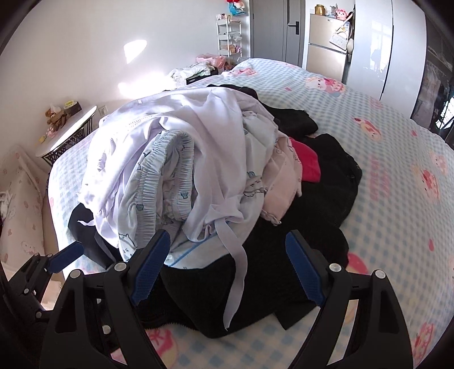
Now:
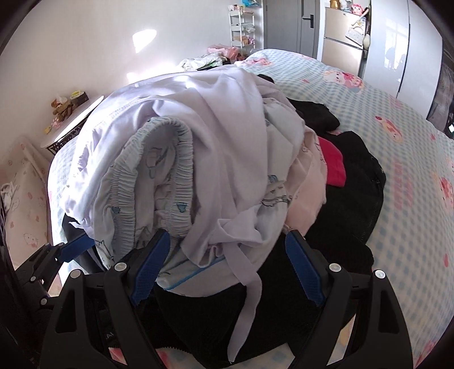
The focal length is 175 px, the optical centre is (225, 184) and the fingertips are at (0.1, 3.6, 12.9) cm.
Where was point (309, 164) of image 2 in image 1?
[282, 163]
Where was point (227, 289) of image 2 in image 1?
[219, 259]
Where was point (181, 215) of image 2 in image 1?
[184, 201]
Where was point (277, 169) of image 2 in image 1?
[254, 167]
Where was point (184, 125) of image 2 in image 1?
[190, 136]
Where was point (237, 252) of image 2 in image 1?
[226, 227]
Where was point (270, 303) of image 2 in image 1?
[256, 275]
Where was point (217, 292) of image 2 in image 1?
[211, 262]
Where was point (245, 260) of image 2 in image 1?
[232, 234]
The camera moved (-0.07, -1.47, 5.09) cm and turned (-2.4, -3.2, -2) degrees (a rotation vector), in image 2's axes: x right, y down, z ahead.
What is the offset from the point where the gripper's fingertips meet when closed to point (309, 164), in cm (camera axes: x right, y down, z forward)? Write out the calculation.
Same point in image 1: (282, 163)
Lens distortion: too large to triangulate
Depth ≈ 18.5 cm
Right of the camera ≈ 9.7 cm
Down from the camera ≈ -2.3 cm
From the fingertips = (right, down, depth) - fingertips = (9.7, -2.3, 18.5) - (0.1, 3.6, 12.9) = (9.6, -5.9, 5.6) cm
Between the fingers? no
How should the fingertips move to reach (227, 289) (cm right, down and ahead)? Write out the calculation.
Same point in image 1: (219, 259)
Lens distortion: too large to triangulate
Depth ≈ 13.5 cm
Right of the camera ≈ 0.1 cm
Down from the camera ≈ 9.4 cm
From the fingertips = (right, down, depth) - fingertips = (0.1, 9.4, 13.5) - (0.1, 3.6, 12.9) = (0.0, 5.8, 0.6) cm
Between the fingers? no
